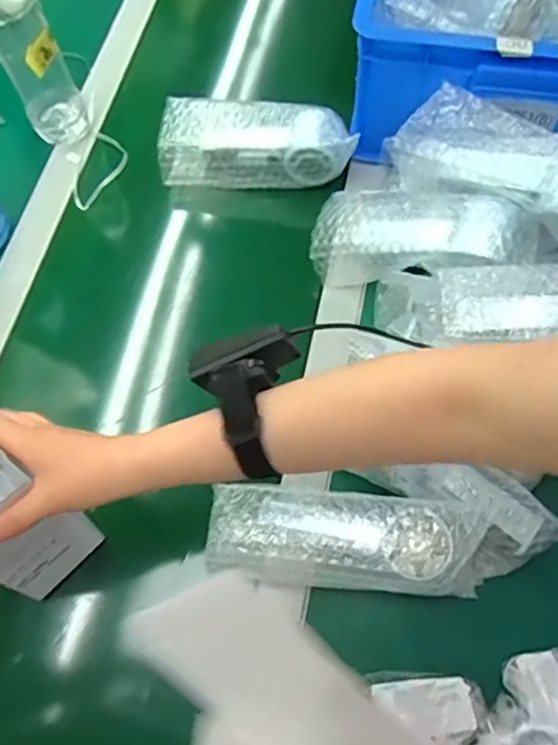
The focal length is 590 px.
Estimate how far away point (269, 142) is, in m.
0.621
